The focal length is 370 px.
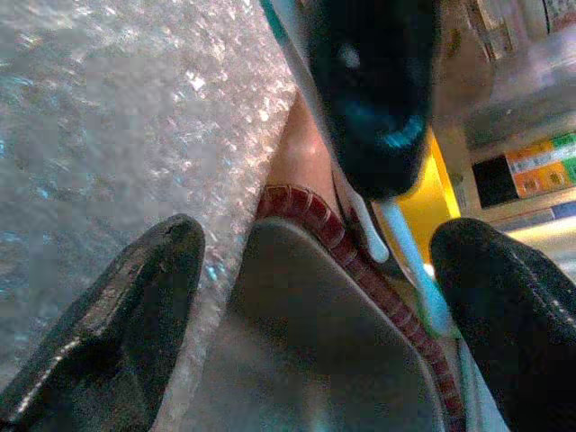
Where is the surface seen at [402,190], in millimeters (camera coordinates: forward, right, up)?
(84, 27, 5)

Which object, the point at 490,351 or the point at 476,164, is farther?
the point at 476,164

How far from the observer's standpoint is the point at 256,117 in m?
0.157

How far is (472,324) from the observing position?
80mm

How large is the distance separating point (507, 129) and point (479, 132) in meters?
0.025

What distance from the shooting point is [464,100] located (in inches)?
15.19

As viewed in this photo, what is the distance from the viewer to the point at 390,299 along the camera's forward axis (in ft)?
0.932

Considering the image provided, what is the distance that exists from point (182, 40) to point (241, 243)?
0.076 m

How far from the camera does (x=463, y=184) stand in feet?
1.255

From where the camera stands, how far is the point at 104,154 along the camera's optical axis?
93 mm

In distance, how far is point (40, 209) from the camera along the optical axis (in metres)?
0.078

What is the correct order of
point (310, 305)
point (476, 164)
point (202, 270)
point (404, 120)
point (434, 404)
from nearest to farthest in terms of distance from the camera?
point (404, 120), point (202, 270), point (310, 305), point (434, 404), point (476, 164)

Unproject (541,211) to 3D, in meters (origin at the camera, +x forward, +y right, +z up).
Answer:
(0.312, 0.223, -0.002)

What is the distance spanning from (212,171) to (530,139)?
358 millimetres

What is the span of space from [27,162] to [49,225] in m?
0.015

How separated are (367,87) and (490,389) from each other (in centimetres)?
6.6

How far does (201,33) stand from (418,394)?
34.8 centimetres

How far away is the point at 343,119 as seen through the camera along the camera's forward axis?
0.076 meters

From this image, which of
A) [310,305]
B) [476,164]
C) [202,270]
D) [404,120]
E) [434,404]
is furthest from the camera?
[476,164]

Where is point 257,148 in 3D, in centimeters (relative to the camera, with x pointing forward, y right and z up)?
(15.0, -1.1, 2.6)

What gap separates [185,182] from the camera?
0.112m

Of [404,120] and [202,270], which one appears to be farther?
[202,270]
